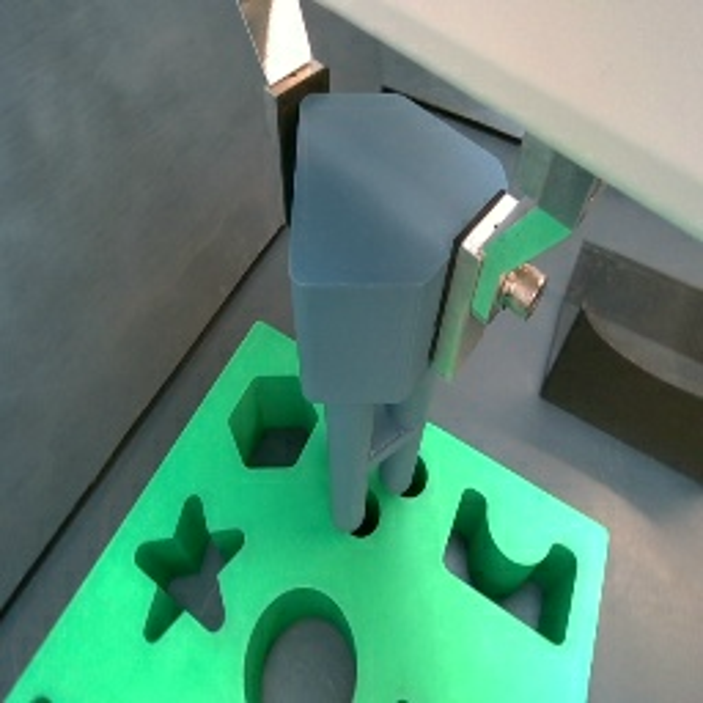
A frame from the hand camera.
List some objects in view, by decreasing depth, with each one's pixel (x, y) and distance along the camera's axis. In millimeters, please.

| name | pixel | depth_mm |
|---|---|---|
| dark gray curved block | [627, 361] | 268 |
| green shape sorting board | [470, 583] | 263 |

